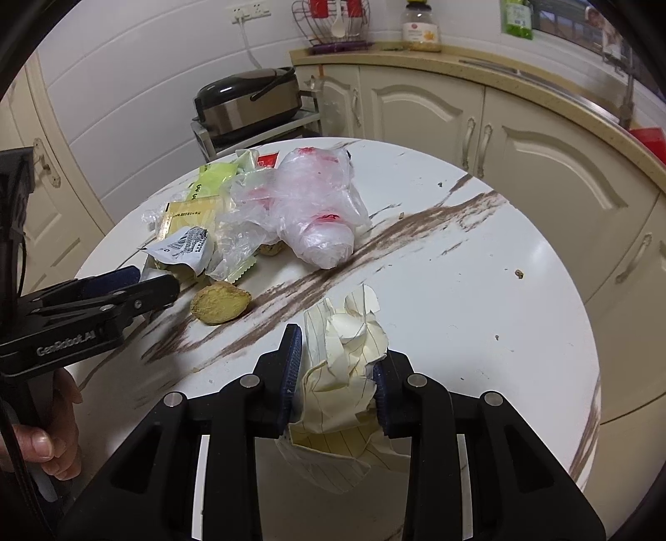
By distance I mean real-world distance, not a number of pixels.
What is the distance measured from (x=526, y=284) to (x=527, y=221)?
2.87 inches

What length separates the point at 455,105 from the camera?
0.46m

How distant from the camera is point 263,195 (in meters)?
0.16

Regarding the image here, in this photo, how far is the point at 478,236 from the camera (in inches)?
6.76

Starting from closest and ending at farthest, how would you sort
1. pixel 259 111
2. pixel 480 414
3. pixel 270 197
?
pixel 480 414
pixel 270 197
pixel 259 111

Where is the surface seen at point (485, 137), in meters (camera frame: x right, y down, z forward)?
(0.340, -0.288, 0.440)

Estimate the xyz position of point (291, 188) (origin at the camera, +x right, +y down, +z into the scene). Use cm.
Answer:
(-2.7, -5.3, 16.5)

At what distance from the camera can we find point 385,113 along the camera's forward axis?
2.170 ft

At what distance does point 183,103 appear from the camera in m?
0.72

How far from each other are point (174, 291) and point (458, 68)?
2.061 ft

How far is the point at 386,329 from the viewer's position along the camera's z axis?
138 millimetres

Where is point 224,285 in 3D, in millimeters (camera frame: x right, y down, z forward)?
(-65, 11, 149)

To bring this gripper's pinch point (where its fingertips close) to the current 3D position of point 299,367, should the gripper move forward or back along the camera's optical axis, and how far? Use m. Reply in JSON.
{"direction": "back", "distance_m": 0.034}

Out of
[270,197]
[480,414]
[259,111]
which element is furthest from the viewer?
[259,111]

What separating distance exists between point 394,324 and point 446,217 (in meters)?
0.10

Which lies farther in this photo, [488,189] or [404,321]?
[488,189]

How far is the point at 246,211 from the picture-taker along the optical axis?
154 millimetres

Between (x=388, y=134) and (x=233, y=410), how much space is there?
0.82 metres

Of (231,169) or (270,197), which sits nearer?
(270,197)

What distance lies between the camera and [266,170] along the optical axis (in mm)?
176

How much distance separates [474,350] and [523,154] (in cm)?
50.1

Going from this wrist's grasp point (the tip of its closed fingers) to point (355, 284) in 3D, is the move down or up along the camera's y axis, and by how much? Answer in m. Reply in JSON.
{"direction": "up", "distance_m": 0.026}

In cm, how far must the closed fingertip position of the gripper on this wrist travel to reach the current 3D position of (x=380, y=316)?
3.2

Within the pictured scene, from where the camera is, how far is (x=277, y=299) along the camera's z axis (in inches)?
6.38

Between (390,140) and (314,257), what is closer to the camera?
(314,257)

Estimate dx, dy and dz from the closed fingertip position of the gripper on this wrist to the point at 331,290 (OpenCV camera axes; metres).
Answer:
(-0.001, -0.022, 0.032)

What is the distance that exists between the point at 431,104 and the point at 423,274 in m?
0.58
